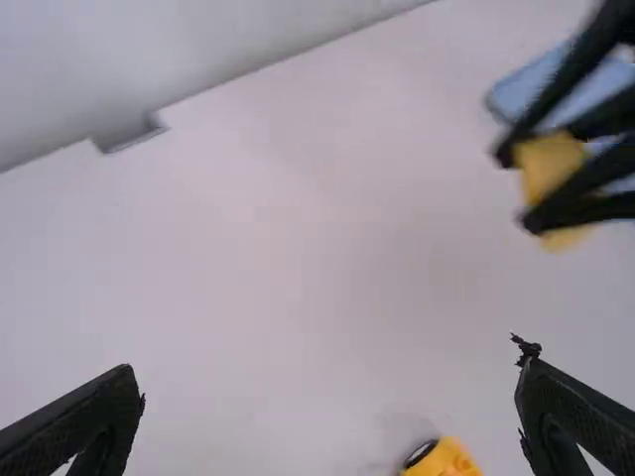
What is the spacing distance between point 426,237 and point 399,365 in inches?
5.05

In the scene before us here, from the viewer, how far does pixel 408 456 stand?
267mm

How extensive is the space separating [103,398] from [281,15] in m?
0.478

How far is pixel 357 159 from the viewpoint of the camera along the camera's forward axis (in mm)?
412

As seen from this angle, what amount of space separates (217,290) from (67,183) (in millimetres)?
173

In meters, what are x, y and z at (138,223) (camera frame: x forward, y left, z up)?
(0.332, 0.162, 0.016)

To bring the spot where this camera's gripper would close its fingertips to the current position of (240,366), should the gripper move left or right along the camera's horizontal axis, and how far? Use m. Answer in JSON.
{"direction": "left", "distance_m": 0.063}

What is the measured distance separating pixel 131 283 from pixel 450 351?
10.26 inches

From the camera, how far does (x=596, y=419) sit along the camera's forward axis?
0.221 feet

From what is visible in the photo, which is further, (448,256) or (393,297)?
(448,256)

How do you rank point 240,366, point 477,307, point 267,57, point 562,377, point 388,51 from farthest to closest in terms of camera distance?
point 388,51 > point 267,57 > point 477,307 > point 240,366 > point 562,377

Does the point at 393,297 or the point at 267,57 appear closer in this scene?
the point at 393,297

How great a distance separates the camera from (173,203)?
348 millimetres

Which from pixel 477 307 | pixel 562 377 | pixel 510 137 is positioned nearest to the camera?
pixel 562 377

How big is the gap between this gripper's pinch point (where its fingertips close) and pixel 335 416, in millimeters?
200

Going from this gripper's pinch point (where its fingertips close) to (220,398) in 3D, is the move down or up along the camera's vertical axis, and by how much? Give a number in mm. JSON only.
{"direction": "down", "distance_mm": 75}

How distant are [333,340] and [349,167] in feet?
0.612

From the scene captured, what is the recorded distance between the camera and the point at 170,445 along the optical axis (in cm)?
24.9

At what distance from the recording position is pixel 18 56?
306 mm

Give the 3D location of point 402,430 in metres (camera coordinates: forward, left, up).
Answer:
(0.276, -0.055, -0.135)

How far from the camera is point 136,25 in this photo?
0.349 meters

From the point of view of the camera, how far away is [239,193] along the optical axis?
365 mm

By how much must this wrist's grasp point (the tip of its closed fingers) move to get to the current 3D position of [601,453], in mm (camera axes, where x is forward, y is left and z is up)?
(-28, -47, -2)

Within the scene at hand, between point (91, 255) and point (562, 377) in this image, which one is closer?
point (562, 377)

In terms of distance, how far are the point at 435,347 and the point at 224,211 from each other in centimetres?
21.6

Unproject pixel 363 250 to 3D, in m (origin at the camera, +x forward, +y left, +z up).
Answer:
(0.352, -0.034, -0.008)

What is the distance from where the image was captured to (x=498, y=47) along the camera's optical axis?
0.584 metres
